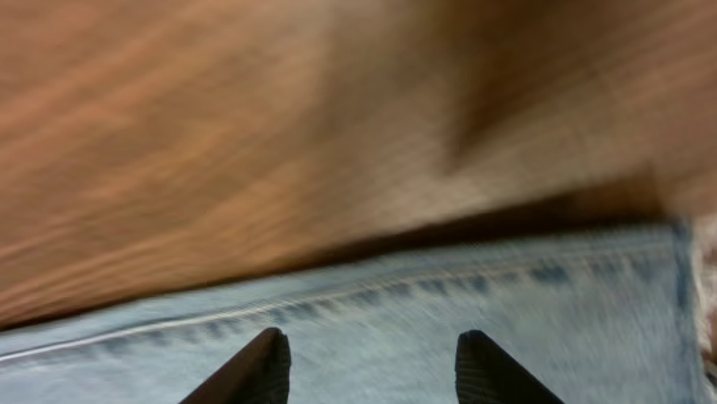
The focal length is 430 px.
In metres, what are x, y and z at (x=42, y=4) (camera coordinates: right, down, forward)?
(-0.080, -0.050, 0.109)

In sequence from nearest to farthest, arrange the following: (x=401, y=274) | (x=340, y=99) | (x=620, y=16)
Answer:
(x=620, y=16)
(x=340, y=99)
(x=401, y=274)

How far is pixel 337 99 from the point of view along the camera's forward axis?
11.0cm

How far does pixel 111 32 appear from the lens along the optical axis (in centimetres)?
11.0

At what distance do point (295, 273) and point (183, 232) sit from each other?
0.130 ft

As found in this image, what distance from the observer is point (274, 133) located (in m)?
0.118

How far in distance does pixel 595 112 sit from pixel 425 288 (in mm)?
73

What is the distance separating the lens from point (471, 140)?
0.361 ft

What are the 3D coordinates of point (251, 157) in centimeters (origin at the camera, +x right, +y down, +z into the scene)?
(-3.1, -1.3, 12.4)

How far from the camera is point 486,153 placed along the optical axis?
11.1 cm

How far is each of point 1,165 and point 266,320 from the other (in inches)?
3.99

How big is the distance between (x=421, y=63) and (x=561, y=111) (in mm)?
36

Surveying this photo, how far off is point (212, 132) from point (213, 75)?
1.7cm

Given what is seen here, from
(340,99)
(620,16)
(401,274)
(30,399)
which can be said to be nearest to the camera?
(620,16)

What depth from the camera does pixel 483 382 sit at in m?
0.074

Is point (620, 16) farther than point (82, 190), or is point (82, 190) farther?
point (82, 190)

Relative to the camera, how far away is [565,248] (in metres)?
0.123

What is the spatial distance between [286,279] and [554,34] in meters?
0.110

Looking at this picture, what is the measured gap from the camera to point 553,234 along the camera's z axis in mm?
122

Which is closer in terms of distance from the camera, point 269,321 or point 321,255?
point 321,255

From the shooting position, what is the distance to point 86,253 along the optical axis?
6.23 inches

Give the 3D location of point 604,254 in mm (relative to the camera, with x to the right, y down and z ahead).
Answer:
(72, 15, 122)
